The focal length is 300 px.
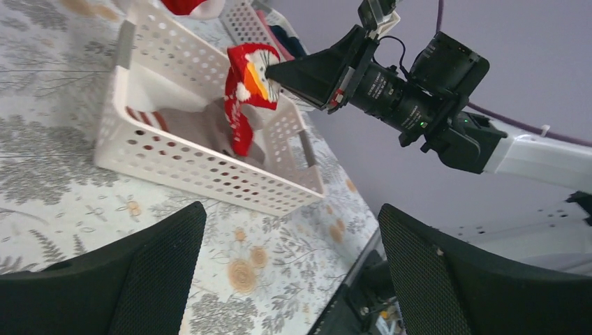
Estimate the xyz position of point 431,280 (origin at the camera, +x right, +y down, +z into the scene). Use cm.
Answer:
(4.2, 3.4, 9.3)

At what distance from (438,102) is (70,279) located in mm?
385

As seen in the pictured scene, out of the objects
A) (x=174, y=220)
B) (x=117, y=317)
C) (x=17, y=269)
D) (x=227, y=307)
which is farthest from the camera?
(x=227, y=307)

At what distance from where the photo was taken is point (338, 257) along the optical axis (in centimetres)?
53.6

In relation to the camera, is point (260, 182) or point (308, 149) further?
point (308, 149)

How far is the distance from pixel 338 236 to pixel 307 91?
0.319m

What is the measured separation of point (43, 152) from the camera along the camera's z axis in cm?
26.3

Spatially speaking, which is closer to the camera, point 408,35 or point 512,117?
point 512,117

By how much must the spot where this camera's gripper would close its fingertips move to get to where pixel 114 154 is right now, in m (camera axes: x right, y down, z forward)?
(-0.169, -0.034, 0.128)

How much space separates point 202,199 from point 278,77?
17.6cm

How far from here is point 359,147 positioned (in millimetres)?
841

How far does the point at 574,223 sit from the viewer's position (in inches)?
15.65

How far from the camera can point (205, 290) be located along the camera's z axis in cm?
30.9

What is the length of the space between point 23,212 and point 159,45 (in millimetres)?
266

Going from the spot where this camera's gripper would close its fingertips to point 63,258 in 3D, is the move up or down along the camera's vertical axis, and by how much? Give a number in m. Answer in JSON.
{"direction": "down", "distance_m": 0.050}

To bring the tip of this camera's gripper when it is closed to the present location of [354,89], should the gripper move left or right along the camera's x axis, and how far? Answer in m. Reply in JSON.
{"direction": "right", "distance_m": 0.066}

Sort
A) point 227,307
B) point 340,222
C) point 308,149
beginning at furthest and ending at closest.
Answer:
point 340,222
point 308,149
point 227,307

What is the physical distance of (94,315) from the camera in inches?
2.64

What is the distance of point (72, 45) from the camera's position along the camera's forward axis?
350 millimetres

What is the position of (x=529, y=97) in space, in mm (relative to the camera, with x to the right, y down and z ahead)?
(516, -163, 659)

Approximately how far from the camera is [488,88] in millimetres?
691

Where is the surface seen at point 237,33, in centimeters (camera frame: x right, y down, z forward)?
(-14.0, -31.9, 69.7)

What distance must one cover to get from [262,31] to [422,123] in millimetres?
451

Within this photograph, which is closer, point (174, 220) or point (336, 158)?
point (174, 220)

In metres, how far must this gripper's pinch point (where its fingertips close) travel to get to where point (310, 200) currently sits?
0.289

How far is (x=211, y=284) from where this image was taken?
0.318 metres

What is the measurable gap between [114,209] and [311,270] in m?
0.286
